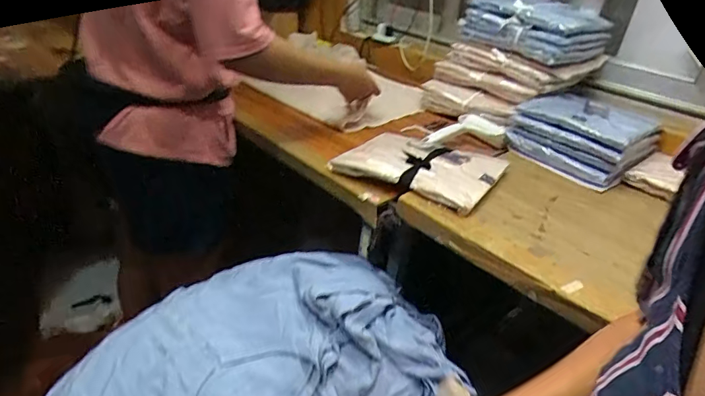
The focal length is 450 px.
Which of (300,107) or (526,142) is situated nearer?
(526,142)

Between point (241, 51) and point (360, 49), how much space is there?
0.74 metres

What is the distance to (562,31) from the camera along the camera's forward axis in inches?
36.34

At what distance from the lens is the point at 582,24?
927mm

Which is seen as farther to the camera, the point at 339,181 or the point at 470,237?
the point at 339,181

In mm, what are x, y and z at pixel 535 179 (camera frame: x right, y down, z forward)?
(336, -33, 831)

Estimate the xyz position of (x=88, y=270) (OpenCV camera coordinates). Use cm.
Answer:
(-88.2, 24.4, 150.8)

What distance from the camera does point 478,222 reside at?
2.173ft

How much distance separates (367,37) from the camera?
148.7cm

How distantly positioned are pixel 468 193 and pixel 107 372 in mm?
570

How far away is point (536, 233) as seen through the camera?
65.3cm

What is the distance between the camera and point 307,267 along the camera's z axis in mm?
746

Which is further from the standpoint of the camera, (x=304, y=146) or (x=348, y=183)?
(x=304, y=146)

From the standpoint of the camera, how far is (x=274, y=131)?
0.98 m

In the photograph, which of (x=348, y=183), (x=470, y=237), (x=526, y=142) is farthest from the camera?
(x=526, y=142)

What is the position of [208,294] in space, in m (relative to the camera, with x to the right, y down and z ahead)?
(-0.230, 0.154, 0.719)

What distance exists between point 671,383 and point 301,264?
607 millimetres

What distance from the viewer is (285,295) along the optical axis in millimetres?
710

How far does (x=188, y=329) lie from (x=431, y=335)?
356mm

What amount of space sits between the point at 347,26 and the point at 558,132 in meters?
0.92

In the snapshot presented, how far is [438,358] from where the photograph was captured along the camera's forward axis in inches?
24.98

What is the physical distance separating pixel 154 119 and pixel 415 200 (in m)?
0.45

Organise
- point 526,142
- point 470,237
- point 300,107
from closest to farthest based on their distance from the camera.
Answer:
point 470,237
point 526,142
point 300,107
